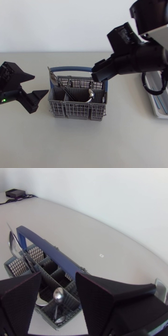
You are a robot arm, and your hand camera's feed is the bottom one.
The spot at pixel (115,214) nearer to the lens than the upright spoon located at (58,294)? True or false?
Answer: False
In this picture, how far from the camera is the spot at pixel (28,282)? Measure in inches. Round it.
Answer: About 3 in
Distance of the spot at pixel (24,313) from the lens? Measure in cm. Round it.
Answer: About 7 cm
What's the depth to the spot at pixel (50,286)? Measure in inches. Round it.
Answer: About 11 in
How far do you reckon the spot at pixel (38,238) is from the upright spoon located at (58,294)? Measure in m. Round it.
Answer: About 0.13 m
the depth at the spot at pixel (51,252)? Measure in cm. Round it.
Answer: About 16 cm
